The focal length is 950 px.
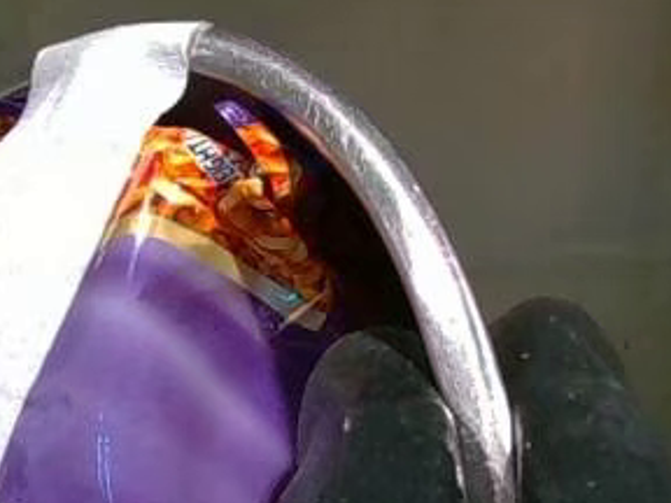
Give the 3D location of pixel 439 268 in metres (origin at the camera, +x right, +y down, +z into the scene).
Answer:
(0.009, 0.002, 0.084)

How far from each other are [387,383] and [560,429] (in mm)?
17

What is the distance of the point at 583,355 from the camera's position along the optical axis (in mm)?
79

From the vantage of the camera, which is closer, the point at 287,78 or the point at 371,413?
the point at 371,413

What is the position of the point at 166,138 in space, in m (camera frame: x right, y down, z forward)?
(-0.020, -0.014, 0.116)

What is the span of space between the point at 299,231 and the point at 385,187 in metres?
0.024

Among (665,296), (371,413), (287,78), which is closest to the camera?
(371,413)

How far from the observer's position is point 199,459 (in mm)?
101

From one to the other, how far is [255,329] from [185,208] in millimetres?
17

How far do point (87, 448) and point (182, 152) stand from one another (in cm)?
3.7

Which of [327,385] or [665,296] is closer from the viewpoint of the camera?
[327,385]

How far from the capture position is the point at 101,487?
9.7 centimetres

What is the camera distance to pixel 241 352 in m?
0.109

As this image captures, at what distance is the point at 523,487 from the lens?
6.8cm

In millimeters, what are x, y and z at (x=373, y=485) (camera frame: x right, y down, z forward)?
(3, 17, 66)

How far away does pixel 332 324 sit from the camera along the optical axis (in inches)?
4.51

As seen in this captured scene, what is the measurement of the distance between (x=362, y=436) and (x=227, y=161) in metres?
0.052

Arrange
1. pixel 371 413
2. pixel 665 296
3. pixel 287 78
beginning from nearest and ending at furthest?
pixel 371 413 → pixel 287 78 → pixel 665 296

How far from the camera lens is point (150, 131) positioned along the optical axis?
117 mm

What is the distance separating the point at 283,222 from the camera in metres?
0.116

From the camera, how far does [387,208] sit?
9.3 centimetres
